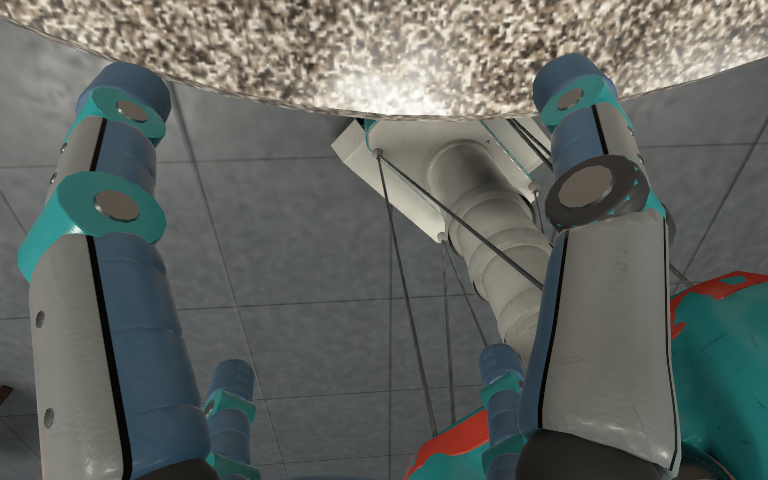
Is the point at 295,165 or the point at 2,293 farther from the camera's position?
the point at 2,293

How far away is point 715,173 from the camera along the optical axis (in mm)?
1332

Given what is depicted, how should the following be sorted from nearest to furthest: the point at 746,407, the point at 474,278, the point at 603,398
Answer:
the point at 603,398 → the point at 746,407 → the point at 474,278

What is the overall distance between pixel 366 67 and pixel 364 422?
200.4cm

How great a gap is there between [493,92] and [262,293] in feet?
4.278

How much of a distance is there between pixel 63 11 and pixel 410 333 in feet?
5.005

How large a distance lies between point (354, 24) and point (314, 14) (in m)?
0.033

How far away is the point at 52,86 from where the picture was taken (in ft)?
3.400

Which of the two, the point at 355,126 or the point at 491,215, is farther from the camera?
the point at 355,126

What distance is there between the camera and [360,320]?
5.258ft

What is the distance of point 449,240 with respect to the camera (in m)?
0.805

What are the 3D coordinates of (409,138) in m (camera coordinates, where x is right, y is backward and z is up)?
(0.062, -0.940, 0.245)

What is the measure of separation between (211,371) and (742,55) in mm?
1892

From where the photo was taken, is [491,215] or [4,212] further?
[4,212]

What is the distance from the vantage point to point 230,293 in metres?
1.474

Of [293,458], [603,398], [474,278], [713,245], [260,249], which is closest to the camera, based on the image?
[603,398]

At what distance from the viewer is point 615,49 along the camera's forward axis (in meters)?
0.348

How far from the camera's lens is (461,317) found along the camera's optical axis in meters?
1.635

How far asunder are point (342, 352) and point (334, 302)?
29.7 cm

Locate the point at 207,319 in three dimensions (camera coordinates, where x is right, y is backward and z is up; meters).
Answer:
(-0.698, -1.540, -0.315)

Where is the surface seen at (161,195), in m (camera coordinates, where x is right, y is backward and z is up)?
(-0.705, -1.232, 0.141)

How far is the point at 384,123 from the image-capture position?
3.002ft

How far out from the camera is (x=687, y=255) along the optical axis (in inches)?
60.28
